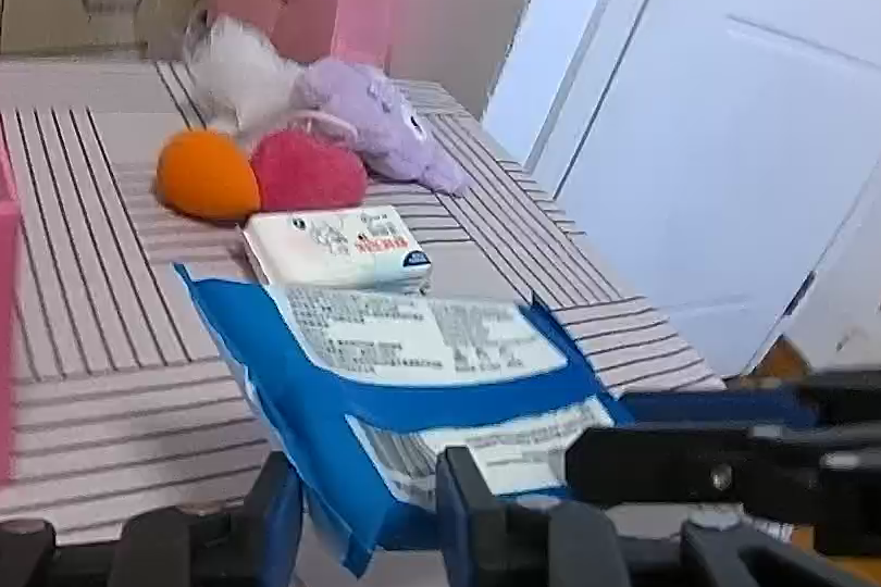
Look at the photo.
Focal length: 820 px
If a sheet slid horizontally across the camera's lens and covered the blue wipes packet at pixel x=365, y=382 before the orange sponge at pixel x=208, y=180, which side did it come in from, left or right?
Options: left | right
right
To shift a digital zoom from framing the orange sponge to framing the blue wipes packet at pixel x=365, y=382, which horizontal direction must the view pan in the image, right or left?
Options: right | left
right
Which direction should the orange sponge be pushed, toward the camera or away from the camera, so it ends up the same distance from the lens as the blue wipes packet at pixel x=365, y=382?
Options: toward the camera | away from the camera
toward the camera
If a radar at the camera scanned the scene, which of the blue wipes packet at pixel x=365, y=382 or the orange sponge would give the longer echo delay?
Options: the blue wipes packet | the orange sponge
the orange sponge
